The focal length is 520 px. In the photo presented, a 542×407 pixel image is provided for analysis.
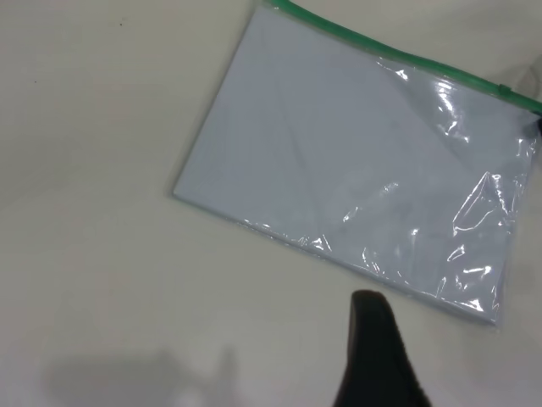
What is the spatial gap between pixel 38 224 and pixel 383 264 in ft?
0.958

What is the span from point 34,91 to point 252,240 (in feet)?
0.736

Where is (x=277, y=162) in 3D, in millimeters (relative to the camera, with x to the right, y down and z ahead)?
(1, -43, 475)

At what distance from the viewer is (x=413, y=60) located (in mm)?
526

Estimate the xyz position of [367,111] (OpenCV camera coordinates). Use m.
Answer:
(0.090, -0.097, 0.511)

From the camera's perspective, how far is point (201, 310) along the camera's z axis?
422mm

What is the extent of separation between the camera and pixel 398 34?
0.534 metres

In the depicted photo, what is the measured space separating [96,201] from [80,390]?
0.147 meters

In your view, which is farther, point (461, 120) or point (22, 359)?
point (461, 120)

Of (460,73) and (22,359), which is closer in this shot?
(22,359)

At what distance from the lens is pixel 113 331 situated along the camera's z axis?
0.402 meters

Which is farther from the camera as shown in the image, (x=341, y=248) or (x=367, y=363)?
(x=341, y=248)

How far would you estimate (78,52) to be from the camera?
1.524 ft

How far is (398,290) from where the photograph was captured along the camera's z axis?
0.467 m

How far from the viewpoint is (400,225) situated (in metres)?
0.484

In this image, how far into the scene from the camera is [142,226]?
432 mm

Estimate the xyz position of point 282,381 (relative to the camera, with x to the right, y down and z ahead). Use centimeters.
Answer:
(0.5, 13.8, 42.0)

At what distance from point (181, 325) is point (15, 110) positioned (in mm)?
226

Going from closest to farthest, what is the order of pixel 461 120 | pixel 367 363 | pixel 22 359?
pixel 367 363 → pixel 22 359 → pixel 461 120

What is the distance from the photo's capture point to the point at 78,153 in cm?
43.8

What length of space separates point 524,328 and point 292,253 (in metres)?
0.224

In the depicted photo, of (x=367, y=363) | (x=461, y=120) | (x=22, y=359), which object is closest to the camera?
(x=367, y=363)

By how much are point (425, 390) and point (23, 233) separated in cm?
35.2
